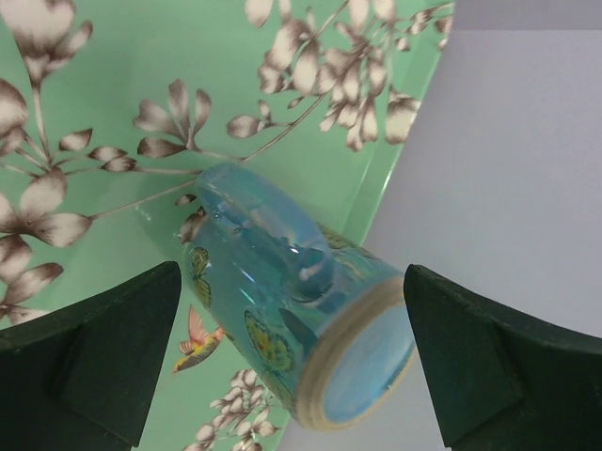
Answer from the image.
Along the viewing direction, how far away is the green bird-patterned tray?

Close to 0.167 metres.

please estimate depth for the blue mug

The blue mug sits about 0.146 metres away.

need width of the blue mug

I'd say 0.074 metres.

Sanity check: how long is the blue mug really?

I'd put the blue mug at 0.145 metres.

